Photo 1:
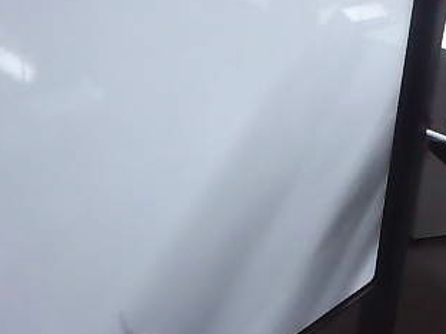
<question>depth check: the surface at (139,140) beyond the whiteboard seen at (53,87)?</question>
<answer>Yes</answer>
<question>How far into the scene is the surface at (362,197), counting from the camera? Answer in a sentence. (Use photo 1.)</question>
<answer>The camera's distance to the surface at (362,197) comes out to 657 mm.</answer>
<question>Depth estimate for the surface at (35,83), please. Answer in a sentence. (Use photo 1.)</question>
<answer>The camera sees the surface at (35,83) at a depth of 357 mm.</answer>
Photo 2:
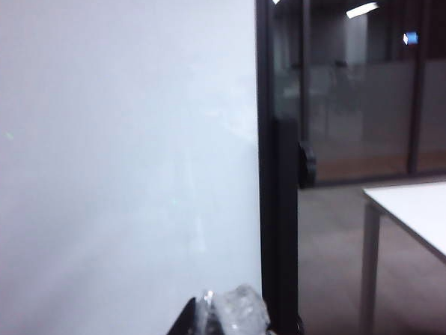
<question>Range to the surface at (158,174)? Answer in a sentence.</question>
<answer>The surface at (158,174) has a depth from the camera of 331 mm.</answer>
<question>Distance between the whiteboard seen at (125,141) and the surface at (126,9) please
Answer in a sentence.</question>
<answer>The whiteboard seen at (125,141) and the surface at (126,9) sit about 114 mm from each other.</answer>
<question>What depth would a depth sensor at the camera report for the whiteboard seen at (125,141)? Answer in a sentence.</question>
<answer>In this image, the depth of the whiteboard seen at (125,141) is roughly 320 mm.</answer>
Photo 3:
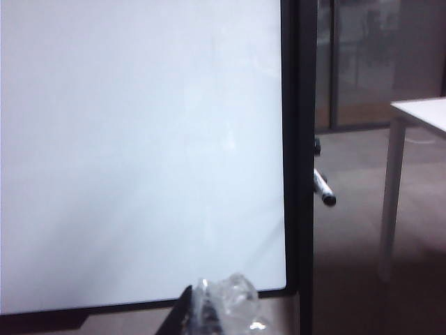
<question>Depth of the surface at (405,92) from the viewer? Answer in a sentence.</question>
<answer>The z-distance from the camera to the surface at (405,92) is 2828 mm.</answer>
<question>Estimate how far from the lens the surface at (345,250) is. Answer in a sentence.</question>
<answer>The surface at (345,250) lies at roughly 1534 mm from the camera.</answer>
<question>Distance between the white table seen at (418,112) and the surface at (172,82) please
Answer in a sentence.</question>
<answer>Taking depth into account, the white table seen at (418,112) and the surface at (172,82) are 897 mm apart.</answer>
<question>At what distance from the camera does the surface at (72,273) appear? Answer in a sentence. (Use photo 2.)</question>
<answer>The range from the camera to the surface at (72,273) is 344 mm.</answer>
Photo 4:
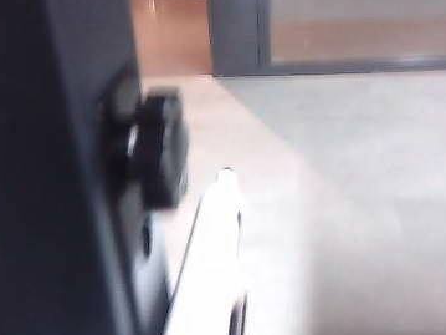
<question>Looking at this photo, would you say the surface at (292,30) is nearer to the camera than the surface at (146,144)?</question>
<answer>No</answer>
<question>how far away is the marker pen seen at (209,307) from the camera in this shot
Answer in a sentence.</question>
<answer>The estimated depth of the marker pen seen at (209,307) from the camera is 129 mm.</answer>
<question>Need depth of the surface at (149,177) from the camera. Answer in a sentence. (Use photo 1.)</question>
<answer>Looking through the camera, the surface at (149,177) is about 445 mm away.</answer>
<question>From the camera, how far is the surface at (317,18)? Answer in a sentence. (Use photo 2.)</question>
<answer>The z-distance from the camera to the surface at (317,18) is 2721 mm.</answer>
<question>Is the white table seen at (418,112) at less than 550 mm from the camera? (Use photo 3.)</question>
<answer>No</answer>
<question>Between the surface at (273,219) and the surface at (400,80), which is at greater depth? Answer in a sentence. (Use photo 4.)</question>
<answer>As for the surface at (273,219) and the surface at (400,80), the farther away is the surface at (400,80).</answer>
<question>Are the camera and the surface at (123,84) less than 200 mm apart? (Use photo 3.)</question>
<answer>No</answer>
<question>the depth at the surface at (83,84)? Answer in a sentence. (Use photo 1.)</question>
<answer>The estimated depth of the surface at (83,84) from the camera is 378 mm.</answer>
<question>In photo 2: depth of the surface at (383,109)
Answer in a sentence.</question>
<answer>Along the camera's viewing axis, the surface at (383,109) is 2899 mm out.</answer>
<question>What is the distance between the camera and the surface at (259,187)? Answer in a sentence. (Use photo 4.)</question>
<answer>The surface at (259,187) lies at roughly 1773 mm from the camera.</answer>
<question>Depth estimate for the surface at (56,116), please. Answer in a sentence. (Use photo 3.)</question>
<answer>The z-distance from the camera to the surface at (56,116) is 379 mm.</answer>
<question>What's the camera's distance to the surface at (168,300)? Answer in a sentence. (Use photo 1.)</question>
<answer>The depth of the surface at (168,300) is 512 mm.</answer>
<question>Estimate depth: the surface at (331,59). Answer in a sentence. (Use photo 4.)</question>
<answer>From the lens, the surface at (331,59) is about 2516 mm away.</answer>
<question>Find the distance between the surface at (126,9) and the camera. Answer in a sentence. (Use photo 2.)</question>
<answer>The scene depth at the surface at (126,9) is 297 mm.</answer>
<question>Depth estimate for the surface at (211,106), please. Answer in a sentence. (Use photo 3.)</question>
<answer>Seen from the camera, the surface at (211,106) lies at a depth of 386 mm.</answer>
